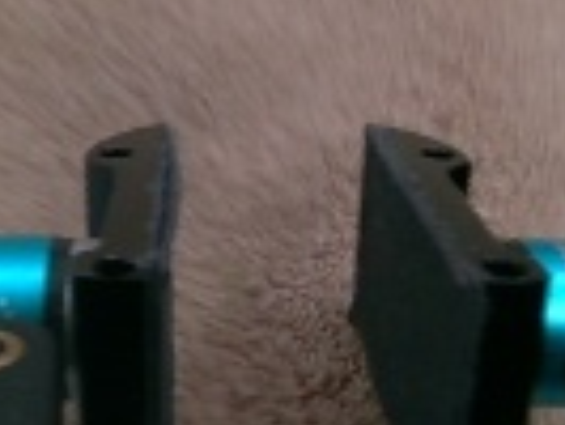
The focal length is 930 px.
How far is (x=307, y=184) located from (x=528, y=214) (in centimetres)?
3.9

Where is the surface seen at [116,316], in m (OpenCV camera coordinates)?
(-0.013, 0.008, 0.074)

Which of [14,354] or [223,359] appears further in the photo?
[223,359]

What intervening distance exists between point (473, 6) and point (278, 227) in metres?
0.068

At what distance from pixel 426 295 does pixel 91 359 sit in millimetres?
32

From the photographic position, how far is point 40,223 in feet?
0.407

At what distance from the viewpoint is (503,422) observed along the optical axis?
0.080 m

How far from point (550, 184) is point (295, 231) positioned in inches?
2.01

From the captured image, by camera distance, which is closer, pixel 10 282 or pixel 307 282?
pixel 10 282

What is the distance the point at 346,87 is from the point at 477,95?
0.025 meters

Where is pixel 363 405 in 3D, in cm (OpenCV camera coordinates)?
(1.0, 2.5, 12.2)

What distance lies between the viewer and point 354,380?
12.5 cm

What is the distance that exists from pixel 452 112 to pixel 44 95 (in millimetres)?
71

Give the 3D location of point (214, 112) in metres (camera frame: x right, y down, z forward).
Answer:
(-0.011, -0.016, 0.149)

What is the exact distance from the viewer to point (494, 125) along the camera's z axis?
16.6 centimetres

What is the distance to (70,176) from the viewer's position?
13.1cm

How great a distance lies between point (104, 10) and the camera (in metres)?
0.152

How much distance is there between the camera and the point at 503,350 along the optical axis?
0.078 m

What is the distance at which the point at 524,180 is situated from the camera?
0.162 meters

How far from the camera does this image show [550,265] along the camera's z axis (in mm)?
85
